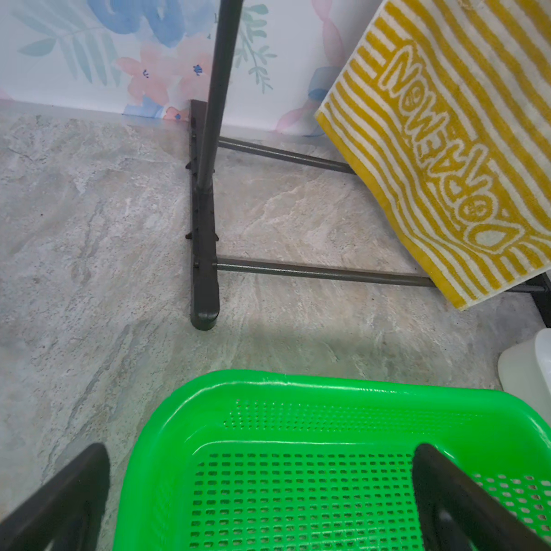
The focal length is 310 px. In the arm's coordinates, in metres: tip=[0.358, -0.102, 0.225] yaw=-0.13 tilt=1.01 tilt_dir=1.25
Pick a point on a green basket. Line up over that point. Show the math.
Green basket: at (272, 462)
Going straight down, the gripper lands at: (197, 463)
Gap right in the picture ≈ 0.067 m
Gap up in the picture ≈ 0.001 m
Picture right, in the arm's axes = (cos(yaw), sin(yaw)) = (cos(-0.13), sin(-0.13)) = (0.992, -0.130)
Picture up, in the arm's axes = (-sin(yaw), cos(yaw)) = (0.130, 0.992)
Move = gap right × picture right + gap up × picture up = 0.067 × (0.992, -0.130) + 0.001 × (0.130, 0.992) = (0.067, -0.008) m
Target = tip + move = (0.358, -0.102) + (0.067, -0.008) = (0.425, -0.110) m
Distance to move = √(0.067² + (-0.008)²) = 0.067 m
Lined up already (within 0.02 m)? 0.067 ≥ 0.02, so no
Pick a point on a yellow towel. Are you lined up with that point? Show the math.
Yellow towel: at (517, 121)
Going straight down, the gripper lands at: (197, 463)
Gap right in the picture ≈ 0.255 m
Gap up in the picture ≈ 0.269 m
Picture right, in the arm's axes = (cos(yaw), sin(yaw)) = (cos(-0.13), sin(-0.13)) = (0.992, -0.130)
Picture up, in the arm's axes = (-sin(yaw), cos(yaw)) = (0.130, 0.992)
Move = gap right × picture right + gap up × picture up = 0.255 × (0.992, -0.130) + 0.269 × (0.130, 0.992) = (0.288, 0.234) m
Target = tip + move = (0.358, -0.102) + (0.288, 0.234) = (0.646, 0.132) m
Distance to move = √(0.288² + 0.234²) = 0.371 m
Lined up (within 0.02 m)? 0.371 ≥ 0.02, so no
